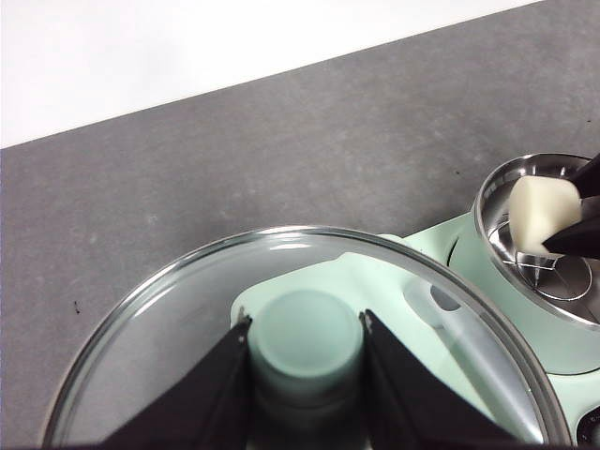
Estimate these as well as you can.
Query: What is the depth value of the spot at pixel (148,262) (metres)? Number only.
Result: 0.46
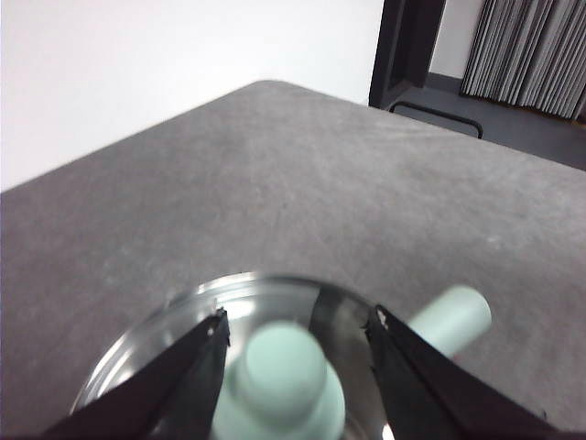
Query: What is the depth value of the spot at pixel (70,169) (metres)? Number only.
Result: 0.56
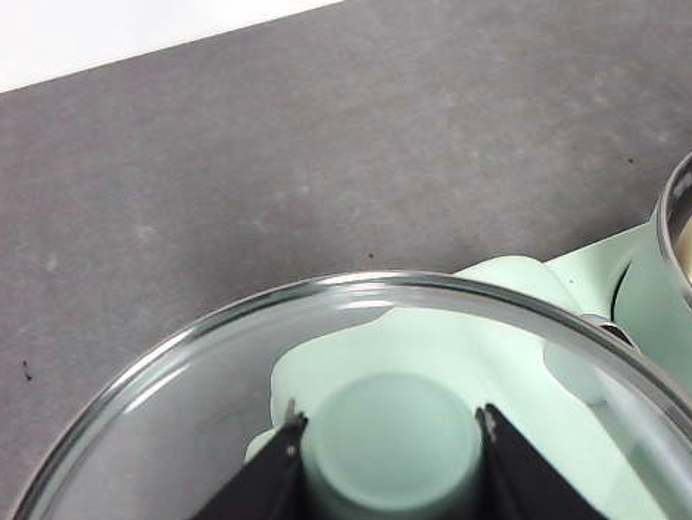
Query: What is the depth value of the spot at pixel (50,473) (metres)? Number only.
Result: 0.15
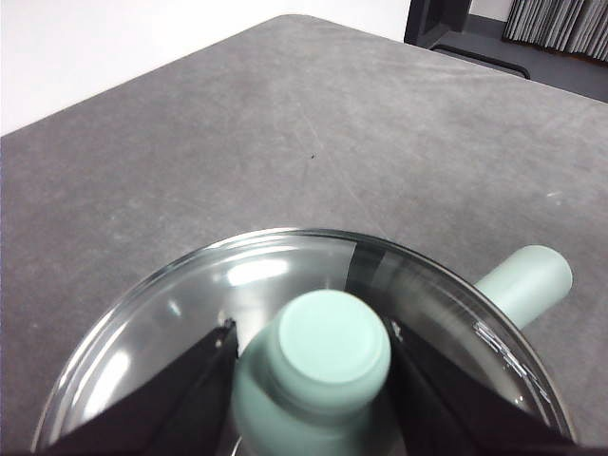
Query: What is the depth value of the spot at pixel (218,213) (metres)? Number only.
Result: 0.41
